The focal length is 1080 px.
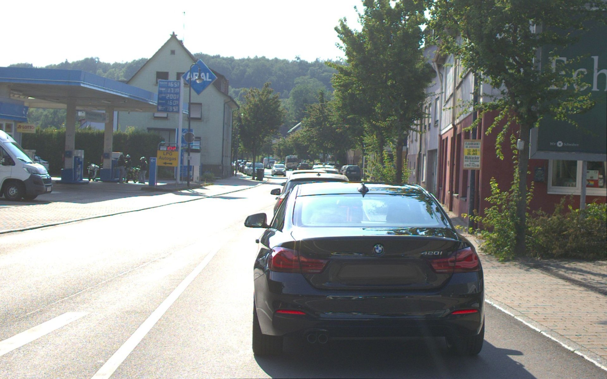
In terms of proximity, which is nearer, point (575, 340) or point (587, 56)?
point (575, 340)

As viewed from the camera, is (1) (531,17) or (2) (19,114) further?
(2) (19,114)

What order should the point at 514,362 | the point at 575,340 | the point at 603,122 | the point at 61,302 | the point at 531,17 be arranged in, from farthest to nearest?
1. the point at 603,122
2. the point at 531,17
3. the point at 61,302
4. the point at 575,340
5. the point at 514,362

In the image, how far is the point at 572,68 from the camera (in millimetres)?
19051

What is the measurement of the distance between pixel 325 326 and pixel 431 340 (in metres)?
0.74

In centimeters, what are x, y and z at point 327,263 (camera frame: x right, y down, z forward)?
(18, 54, 759)

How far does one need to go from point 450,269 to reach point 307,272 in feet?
3.24

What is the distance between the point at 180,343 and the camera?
367 inches

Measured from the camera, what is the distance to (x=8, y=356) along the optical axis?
8.64m

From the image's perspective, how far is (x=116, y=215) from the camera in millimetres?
31170

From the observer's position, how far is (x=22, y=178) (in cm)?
3723

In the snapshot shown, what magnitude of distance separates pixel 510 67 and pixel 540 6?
68.2 inches

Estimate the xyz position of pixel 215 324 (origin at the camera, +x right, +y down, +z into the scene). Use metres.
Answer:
(-0.82, 1.33, 10.43)

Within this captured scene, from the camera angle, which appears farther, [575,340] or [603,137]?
[603,137]

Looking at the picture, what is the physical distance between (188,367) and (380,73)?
2802cm

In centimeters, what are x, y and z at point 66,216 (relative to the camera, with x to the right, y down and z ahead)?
(-641, 83, 2953)

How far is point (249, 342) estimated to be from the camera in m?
9.34

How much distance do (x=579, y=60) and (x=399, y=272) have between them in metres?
12.5

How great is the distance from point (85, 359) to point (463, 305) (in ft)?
9.90

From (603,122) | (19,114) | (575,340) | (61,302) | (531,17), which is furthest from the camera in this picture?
(19,114)

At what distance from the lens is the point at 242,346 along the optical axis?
9141 mm

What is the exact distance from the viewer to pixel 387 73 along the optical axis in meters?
36.2

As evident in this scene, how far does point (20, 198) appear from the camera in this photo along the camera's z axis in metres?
37.0
